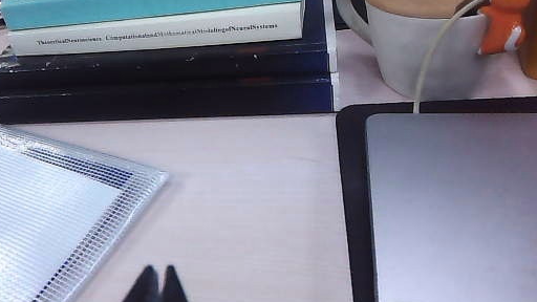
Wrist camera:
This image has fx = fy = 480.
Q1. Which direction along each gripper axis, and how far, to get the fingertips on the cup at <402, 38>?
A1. Right 13.9 cm, down 6.4 cm, forward 24.3 cm

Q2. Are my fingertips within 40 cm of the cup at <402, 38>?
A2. Yes

